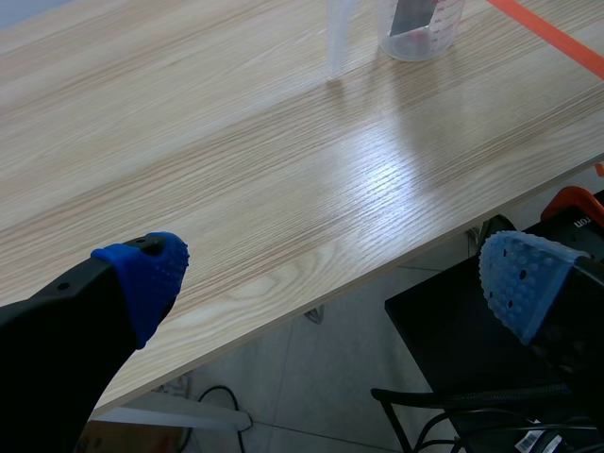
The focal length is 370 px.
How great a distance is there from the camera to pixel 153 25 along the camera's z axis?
480 millimetres

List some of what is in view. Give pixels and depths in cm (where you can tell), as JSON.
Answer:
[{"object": "black chair", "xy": [472, 330], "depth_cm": 45.1}, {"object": "clear beaker", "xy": [420, 28]}, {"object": "table", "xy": [284, 170], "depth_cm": 32.8}]

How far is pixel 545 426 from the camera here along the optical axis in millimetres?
363

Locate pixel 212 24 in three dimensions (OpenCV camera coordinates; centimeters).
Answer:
(-11.5, -26.2, 45.8)

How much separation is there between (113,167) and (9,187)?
11.5 centimetres

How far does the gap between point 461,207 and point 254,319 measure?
17.6 cm

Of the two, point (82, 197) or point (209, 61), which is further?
point (209, 61)

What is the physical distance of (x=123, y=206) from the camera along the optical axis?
1.112ft

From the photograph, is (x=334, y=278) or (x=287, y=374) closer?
(x=334, y=278)

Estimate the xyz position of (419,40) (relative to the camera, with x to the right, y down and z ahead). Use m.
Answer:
(0.105, -0.178, 0.338)

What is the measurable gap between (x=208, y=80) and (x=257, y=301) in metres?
0.265

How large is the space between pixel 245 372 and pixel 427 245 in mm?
810

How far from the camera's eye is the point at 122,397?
0.843 feet

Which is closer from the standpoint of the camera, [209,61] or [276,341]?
[209,61]

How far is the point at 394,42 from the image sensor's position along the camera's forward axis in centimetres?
35.0

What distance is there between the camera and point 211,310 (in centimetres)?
27.6

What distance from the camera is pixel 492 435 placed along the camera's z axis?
39.9 cm

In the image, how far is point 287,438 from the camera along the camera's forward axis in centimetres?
87.6
